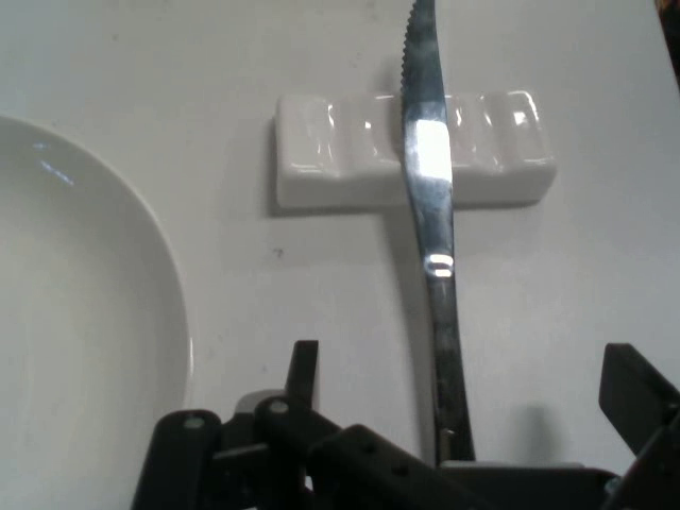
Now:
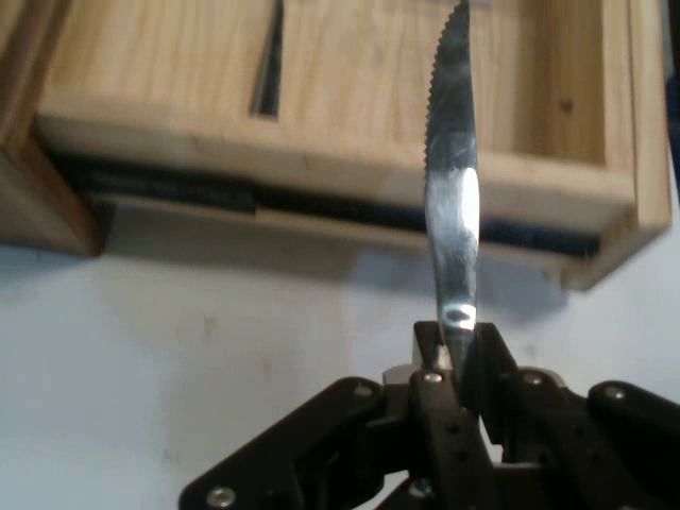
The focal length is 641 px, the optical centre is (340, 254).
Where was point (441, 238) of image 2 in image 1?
moved
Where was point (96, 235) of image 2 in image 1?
out of view
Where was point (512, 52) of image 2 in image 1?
out of view
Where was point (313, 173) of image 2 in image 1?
out of view
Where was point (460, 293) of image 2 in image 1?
moved
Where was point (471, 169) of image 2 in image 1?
moved
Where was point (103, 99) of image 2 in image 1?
out of view
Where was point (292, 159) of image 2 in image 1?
out of view
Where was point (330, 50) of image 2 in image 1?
out of view
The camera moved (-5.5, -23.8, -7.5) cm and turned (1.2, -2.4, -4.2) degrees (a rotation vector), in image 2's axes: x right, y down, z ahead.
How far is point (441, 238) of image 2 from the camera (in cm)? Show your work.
In image 1: it moved, so can't triangulate
Estimated depth ≈ 17.6 cm
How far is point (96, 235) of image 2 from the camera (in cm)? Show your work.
In image 1: out of view, so can't triangulate
Estimated depth ≈ 40.0 cm
